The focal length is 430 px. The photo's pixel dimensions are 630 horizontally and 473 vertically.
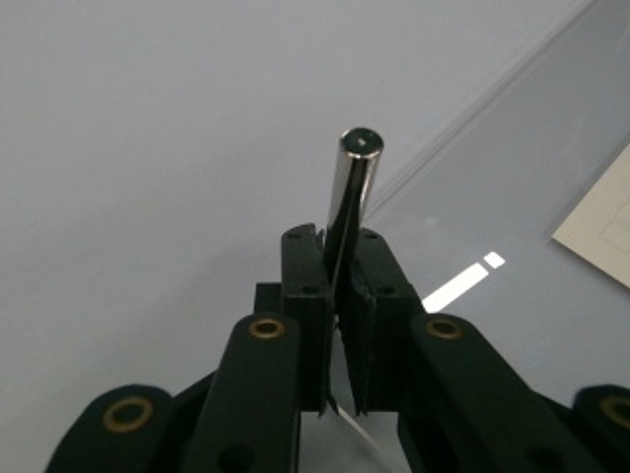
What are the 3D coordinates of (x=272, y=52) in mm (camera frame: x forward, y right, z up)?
(183, -18, 79)

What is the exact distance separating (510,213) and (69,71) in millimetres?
178

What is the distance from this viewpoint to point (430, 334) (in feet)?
0.23

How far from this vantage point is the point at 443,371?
62 mm

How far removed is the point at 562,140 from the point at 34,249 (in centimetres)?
18.2

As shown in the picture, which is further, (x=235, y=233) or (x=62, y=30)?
(x=62, y=30)

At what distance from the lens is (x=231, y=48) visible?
184 millimetres

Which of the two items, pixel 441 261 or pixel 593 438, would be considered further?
pixel 441 261

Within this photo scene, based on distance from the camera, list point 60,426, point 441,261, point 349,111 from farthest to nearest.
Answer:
point 349,111 > point 441,261 > point 60,426

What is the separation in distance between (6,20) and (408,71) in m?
0.19

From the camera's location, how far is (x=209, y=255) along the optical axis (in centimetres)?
12.7

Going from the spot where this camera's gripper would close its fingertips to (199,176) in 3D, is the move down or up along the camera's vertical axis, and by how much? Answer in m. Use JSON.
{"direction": "up", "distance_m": 0.028}

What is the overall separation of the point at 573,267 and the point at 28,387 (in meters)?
0.15

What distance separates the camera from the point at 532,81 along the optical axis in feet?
0.58

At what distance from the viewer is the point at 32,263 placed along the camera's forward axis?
122 mm

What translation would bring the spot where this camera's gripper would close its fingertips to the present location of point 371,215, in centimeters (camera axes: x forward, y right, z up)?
(2.4, 1.6, 1.4)

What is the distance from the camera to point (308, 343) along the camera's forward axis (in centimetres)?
8.0

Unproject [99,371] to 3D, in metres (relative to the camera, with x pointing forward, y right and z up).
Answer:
(0.106, -0.056, -0.035)

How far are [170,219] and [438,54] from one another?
0.437 feet

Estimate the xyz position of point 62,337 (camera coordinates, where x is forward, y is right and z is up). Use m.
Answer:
(0.111, -0.069, -0.028)

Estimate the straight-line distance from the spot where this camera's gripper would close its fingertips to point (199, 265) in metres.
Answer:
0.04

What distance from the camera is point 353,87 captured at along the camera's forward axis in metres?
0.17

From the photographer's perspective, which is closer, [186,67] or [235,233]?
[235,233]

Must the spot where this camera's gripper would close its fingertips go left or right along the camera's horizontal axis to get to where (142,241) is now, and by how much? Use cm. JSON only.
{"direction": "left", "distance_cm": 5.4}

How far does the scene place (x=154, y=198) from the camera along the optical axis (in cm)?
13.7

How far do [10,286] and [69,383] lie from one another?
0.04m

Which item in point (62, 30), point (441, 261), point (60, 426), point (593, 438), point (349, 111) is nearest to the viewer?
point (593, 438)
